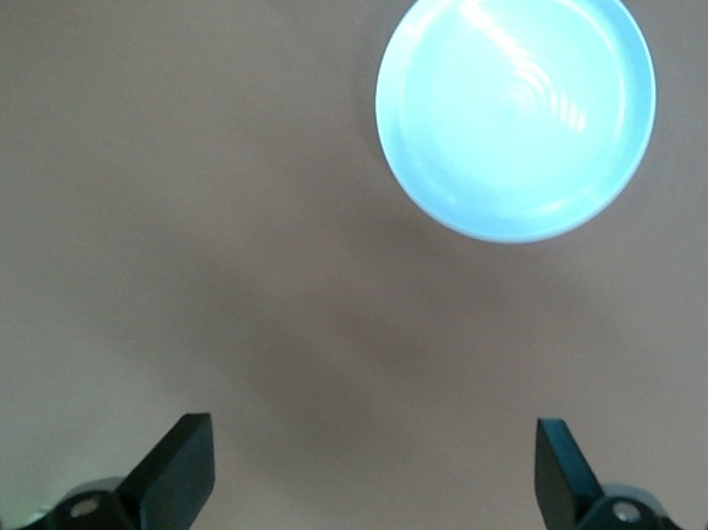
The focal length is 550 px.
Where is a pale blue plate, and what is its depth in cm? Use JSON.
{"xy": [515, 101], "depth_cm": 37.6}
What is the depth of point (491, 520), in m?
0.452
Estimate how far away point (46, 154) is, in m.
0.423
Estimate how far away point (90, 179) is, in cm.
42.4
